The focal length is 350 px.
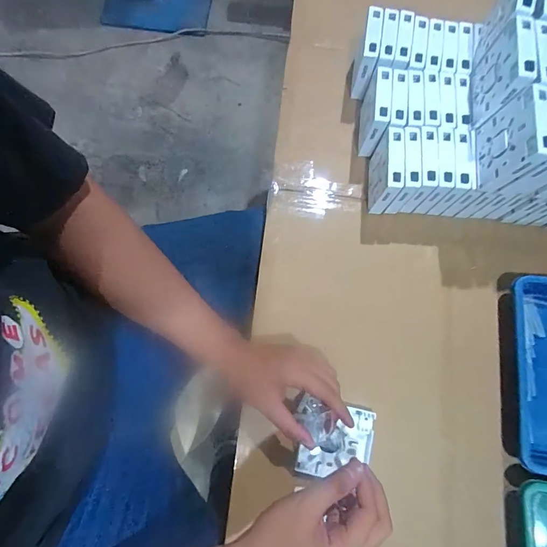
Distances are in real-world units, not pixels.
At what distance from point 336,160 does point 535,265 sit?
1.085 ft

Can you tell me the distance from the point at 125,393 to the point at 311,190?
1.228 feet

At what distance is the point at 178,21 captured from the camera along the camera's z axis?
1490 mm

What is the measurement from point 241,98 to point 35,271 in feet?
4.192

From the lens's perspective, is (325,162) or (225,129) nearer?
(325,162)

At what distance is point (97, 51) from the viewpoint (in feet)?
4.756

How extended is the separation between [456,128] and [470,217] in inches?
5.26

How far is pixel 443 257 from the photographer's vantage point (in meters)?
0.510

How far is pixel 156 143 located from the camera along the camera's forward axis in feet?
4.594

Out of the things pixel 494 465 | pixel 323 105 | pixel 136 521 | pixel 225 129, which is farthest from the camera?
pixel 225 129

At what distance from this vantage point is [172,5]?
153.1cm

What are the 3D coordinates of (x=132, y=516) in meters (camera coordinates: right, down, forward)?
(-0.155, 0.267, 0.388)

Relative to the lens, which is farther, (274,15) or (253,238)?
(274,15)

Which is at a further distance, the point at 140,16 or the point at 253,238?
the point at 140,16

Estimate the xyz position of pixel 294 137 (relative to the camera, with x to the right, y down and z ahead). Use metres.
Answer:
(0.033, -0.213, 0.553)

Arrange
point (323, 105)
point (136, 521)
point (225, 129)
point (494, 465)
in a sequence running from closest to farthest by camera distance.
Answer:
point (136, 521)
point (494, 465)
point (323, 105)
point (225, 129)

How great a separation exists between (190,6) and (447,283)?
66.30 inches

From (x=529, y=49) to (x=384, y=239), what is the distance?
0.263 m

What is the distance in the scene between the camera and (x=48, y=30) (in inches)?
58.46

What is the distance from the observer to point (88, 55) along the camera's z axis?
144.9cm

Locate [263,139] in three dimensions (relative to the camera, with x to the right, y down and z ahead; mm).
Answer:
(-39, -525, 1386)

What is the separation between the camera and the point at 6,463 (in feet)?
0.736

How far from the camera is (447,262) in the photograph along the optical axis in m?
0.509
